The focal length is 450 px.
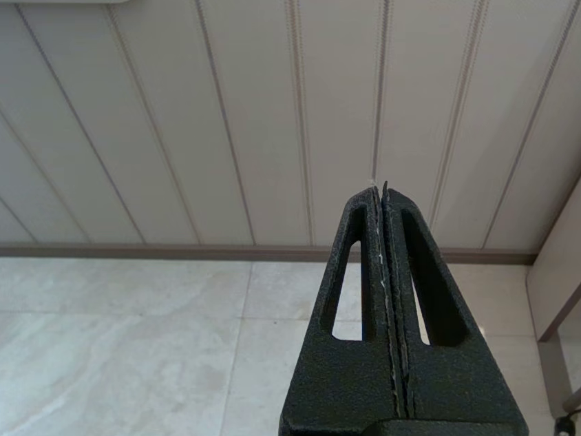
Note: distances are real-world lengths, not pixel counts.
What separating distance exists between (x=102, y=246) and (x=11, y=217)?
16.6cm

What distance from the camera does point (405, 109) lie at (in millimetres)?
648

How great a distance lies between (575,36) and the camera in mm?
537

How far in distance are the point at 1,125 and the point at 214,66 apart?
36.2cm

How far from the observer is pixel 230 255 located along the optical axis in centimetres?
94.8

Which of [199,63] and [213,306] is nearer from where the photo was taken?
[199,63]

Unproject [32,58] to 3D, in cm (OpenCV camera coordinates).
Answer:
(-34.5, -21.5, 64.5)

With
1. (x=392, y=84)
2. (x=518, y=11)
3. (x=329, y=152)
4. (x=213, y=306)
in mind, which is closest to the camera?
(x=518, y=11)

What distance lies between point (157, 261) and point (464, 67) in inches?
27.37

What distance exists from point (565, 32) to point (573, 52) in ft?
0.110

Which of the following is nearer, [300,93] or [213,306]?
[300,93]

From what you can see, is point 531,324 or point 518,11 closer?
point 518,11

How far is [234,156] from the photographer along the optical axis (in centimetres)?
75.0

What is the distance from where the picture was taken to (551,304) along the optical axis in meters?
0.732

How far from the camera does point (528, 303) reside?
838 mm

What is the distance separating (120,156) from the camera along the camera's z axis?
0.768 meters

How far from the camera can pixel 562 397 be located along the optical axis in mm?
719

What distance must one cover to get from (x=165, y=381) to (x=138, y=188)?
0.340 metres

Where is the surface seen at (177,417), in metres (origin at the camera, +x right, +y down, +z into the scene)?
(-0.183, 0.329, 0.757)

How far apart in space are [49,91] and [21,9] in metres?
0.119

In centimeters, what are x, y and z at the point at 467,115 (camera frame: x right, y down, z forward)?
(26.5, -15.4, 64.3)

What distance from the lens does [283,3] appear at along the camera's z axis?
0.554 m

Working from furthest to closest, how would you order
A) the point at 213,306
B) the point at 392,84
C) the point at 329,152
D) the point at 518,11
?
the point at 213,306 → the point at 329,152 → the point at 392,84 → the point at 518,11
